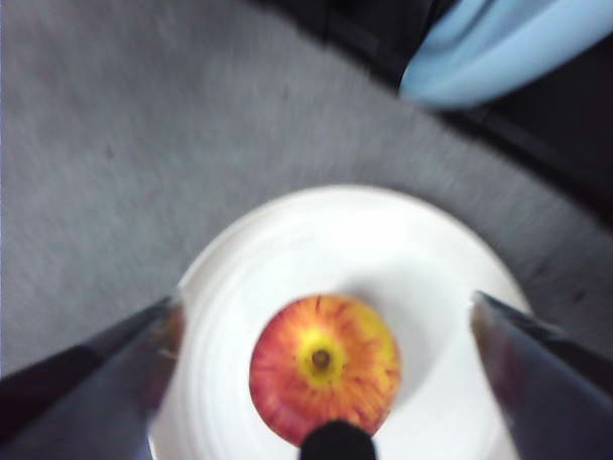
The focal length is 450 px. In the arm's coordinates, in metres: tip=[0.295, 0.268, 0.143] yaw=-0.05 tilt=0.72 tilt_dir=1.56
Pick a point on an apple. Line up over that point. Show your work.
Apple: pixel (326, 364)
Where the gripper would land: (334, 329)
Offset right in the picture ~ -0.003 m
Offset up in the picture ~ -0.014 m
Picture right, in the arm's axes = (cos(yaw), sin(yaw)) = (cos(-0.05), sin(-0.05)) = (0.999, -0.050)
Picture up, in the arm's axes = (-sin(yaw), cos(yaw)) = (0.050, 0.999)
Move = offset right * picture right + offset up * picture up = -0.003 * (0.999, -0.050) + (-0.014) * (0.050, 0.999) = (-0.004, -0.014) m
Goal = tip + move = (0.295, 0.268) + (-0.004, -0.014) = (0.291, 0.254) m
Distance to move = sqrt((-0.004)**2 + (-0.014)**2) = 0.015 m
Already lined up (within 0.02 m)? 0.015 < 0.02, so yes
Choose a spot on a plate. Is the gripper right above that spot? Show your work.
Plate: pixel (379, 245)
Where the gripper would land: (334, 329)
Offset right in the picture ~ 0.025 m
Offset up in the picture ~ 0.053 m
Picture right, in the arm's axes = (cos(yaw), sin(yaw)) = (cos(-0.05), sin(-0.05)) = (0.999, -0.050)
Picture up, in the arm's axes = (-sin(yaw), cos(yaw)) = (0.050, 0.999)
Move = offset right * picture right + offset up * picture up = 0.025 * (0.999, -0.050) + 0.053 * (0.050, 0.999) = (0.028, 0.052) m
Goal = tip + move = (0.295, 0.268) + (0.028, 0.052) = (0.323, 0.320) m
Distance to move = sqrt(0.028**2 + 0.052**2) = 0.059 m
Lined up (within 0.02 m)? 0.059 >= 0.02, so no
